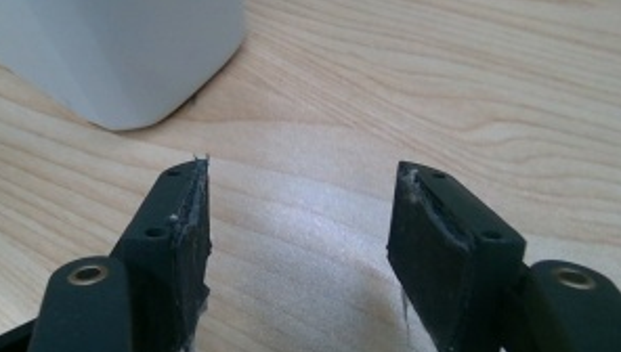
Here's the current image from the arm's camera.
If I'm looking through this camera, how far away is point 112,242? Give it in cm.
12.5 cm
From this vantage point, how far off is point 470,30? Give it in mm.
173 mm
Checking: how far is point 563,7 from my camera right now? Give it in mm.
181 mm
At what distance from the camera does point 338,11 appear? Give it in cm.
17.8 cm
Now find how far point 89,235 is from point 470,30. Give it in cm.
14.9 cm
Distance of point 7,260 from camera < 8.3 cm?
no
